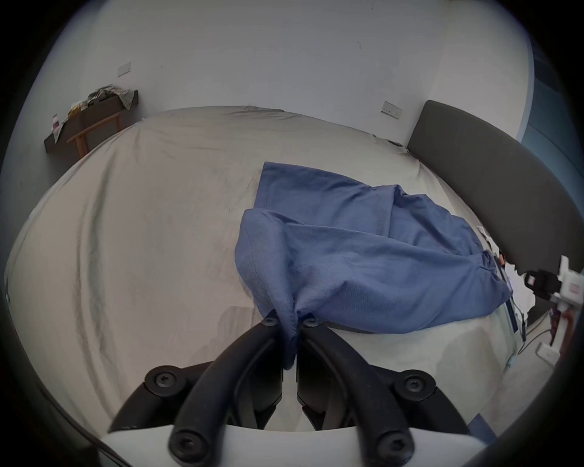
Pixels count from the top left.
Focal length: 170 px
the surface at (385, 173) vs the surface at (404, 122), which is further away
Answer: surface at (404, 122)
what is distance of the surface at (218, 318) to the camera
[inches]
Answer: 5.9
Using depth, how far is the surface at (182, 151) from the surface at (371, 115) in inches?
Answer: 50.1
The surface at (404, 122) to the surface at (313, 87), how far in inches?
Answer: 30.1
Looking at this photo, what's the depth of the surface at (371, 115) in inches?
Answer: 39.5
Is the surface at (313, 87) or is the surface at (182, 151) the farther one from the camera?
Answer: surface at (313, 87)
